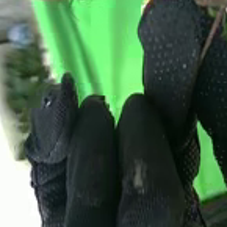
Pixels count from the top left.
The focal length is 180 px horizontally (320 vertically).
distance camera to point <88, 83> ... 1.4 m
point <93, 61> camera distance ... 1.4 m
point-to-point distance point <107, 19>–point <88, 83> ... 0.3 m
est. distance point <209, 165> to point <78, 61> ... 1.1 m
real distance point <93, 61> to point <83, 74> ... 0.1 m
